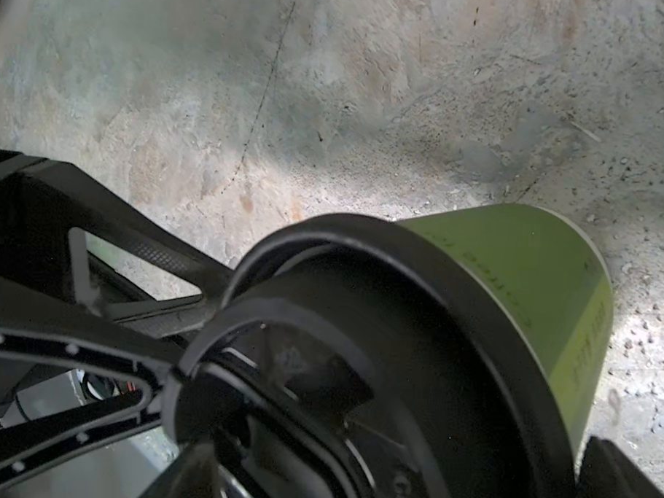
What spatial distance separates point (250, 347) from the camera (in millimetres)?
102

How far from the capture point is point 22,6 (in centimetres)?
13.9

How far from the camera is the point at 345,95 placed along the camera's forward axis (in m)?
0.226

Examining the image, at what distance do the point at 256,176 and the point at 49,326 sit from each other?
0.531 ft

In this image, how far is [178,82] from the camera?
31.3 cm

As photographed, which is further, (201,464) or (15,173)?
(15,173)

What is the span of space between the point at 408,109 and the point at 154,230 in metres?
0.109

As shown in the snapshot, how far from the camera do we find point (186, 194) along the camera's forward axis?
0.330m

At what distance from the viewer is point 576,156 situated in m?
0.162

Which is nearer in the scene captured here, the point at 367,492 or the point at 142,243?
the point at 367,492

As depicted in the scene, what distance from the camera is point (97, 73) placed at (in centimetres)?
37.8

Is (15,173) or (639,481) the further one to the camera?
(15,173)

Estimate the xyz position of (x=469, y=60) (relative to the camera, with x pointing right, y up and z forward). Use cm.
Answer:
(5.4, 6.9, 18.1)

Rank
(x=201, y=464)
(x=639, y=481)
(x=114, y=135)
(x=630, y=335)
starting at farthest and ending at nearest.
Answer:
1. (x=114, y=135)
2. (x=630, y=335)
3. (x=201, y=464)
4. (x=639, y=481)

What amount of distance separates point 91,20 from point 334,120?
24.3cm

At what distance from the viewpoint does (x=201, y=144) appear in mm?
309

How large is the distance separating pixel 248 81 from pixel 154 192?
125 mm

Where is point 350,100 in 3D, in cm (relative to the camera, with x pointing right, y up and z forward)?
(1.0, 6.6, 22.5)

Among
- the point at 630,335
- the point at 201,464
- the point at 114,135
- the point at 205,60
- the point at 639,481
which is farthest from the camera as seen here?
the point at 114,135

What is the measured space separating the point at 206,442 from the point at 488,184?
135 mm

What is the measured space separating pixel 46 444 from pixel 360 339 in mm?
104

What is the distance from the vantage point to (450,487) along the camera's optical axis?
7.5 cm

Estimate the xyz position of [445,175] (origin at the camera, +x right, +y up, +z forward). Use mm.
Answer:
(48, 29, 199)
